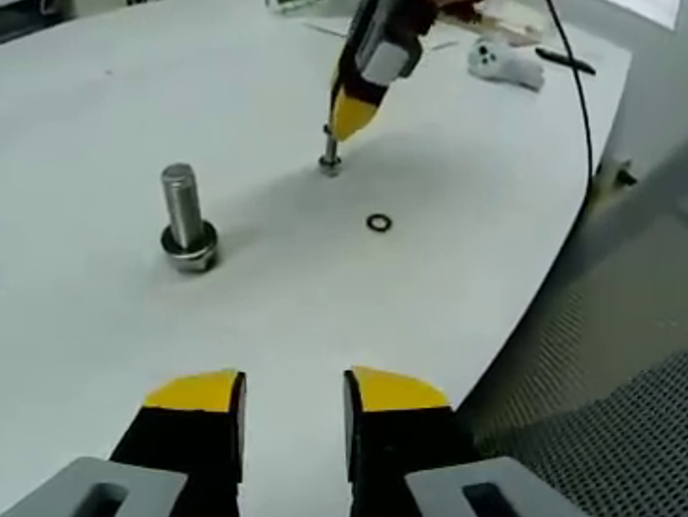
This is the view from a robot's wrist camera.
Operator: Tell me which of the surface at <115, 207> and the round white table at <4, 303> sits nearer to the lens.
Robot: round white table at <4, 303>
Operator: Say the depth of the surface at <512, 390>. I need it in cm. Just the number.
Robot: 21.0
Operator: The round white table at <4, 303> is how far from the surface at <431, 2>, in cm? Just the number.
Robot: 34.3
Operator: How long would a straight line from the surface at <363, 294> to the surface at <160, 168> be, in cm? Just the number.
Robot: 21.3
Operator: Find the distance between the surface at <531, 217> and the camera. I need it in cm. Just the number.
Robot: 32.7
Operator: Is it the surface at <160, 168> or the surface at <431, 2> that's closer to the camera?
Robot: surface at <431, 2>
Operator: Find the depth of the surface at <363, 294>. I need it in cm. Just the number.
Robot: 25.2
